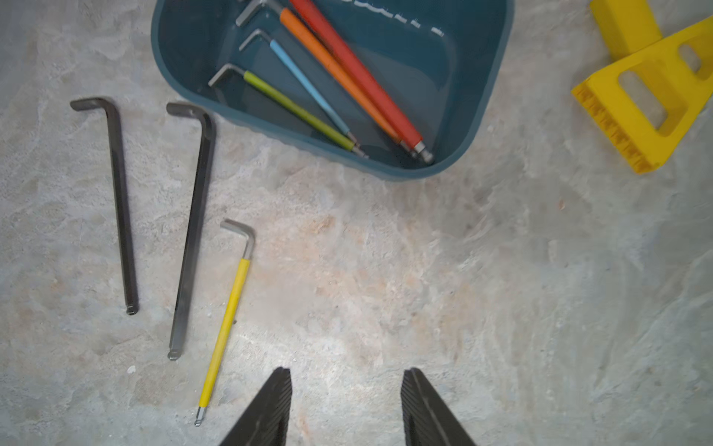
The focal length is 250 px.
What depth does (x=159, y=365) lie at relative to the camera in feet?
0.82

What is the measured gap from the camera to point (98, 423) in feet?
0.82

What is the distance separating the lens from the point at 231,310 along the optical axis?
0.791 ft

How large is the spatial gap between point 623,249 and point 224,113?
36.1cm

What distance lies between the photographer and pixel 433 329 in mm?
238

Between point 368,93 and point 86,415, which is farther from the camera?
point 86,415

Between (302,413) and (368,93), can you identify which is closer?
(368,93)

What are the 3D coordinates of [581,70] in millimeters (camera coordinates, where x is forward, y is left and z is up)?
(232, -217, 140)

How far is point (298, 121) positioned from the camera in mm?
243

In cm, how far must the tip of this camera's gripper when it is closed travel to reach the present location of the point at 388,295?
15.0

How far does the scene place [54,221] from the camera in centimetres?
25.8

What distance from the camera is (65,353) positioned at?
0.832ft

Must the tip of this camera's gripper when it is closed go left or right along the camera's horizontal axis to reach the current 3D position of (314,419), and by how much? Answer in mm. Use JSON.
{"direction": "left", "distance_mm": 33}

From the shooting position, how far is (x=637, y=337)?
229mm

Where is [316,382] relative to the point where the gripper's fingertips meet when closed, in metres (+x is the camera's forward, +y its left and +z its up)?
(0.148, 0.031, -0.085)

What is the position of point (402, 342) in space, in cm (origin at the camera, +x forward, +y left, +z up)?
(23.9, -5.2, -9.9)

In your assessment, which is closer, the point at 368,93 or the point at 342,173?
the point at 368,93

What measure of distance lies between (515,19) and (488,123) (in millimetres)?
93

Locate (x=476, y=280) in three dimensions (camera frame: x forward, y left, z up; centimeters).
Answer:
(23.7, -12.2, -4.3)

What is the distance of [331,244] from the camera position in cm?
24.4

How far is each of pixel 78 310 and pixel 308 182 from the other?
0.27 metres

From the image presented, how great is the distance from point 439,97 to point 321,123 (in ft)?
0.37

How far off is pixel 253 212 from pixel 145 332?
0.16 meters

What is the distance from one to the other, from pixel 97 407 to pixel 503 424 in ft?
1.31

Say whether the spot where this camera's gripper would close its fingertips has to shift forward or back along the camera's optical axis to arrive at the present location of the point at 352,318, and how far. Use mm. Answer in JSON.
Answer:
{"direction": "forward", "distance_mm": 147}
